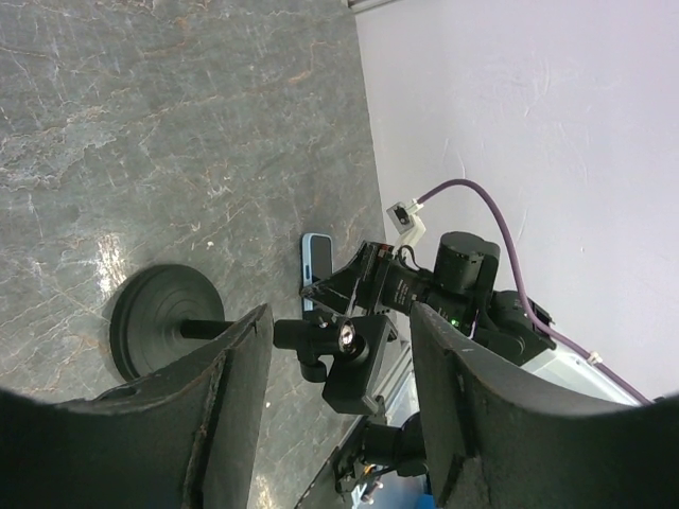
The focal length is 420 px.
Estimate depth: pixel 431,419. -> about 11.2 cm
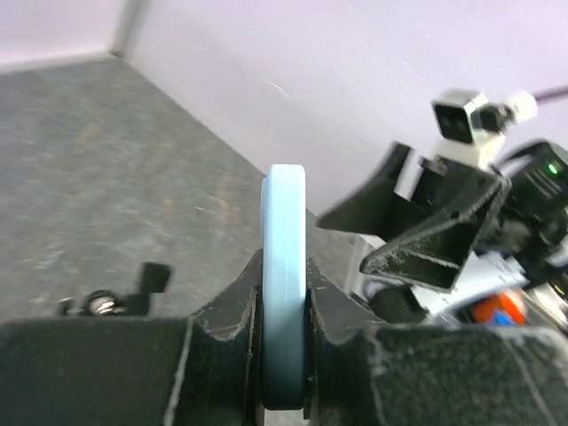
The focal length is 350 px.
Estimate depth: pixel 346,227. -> about 34.8 cm
